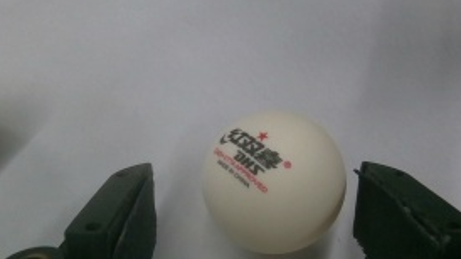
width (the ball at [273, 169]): 37 millimetres
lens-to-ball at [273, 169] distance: 84 millimetres
